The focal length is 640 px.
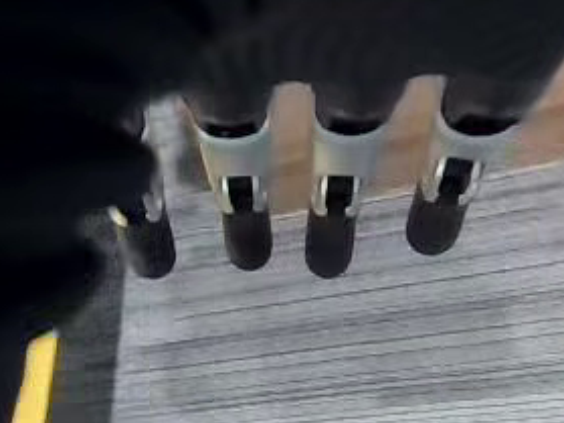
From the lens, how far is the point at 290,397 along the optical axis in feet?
1.937

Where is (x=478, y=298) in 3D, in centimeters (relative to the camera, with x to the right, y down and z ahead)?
(18.5, 8.3, 60.7)

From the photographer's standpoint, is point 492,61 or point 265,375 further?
point 265,375

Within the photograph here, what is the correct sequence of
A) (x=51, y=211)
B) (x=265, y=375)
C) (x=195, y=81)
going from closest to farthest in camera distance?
(x=51, y=211) → (x=195, y=81) → (x=265, y=375)

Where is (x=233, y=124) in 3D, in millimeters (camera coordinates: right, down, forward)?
(-9, -16, 125)

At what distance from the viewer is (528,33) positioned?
92 mm

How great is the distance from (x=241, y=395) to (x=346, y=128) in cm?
50.6

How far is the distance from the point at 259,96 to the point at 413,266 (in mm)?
557

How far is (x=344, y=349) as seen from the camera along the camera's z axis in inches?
23.66

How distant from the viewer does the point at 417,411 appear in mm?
556

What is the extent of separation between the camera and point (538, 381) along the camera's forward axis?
556 millimetres

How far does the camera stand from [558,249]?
24.09 inches

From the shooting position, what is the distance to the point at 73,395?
654mm

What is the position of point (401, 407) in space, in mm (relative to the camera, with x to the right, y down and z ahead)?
(109, 177, 561)

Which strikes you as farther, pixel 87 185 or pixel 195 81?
pixel 195 81

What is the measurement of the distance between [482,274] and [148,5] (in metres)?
0.602

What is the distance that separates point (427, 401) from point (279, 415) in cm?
13.7

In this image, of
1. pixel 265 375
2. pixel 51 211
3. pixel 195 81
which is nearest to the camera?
pixel 51 211

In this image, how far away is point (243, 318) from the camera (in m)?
0.644

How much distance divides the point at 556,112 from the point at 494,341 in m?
0.228

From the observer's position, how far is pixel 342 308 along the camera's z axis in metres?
0.624

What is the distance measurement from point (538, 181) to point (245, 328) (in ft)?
1.053
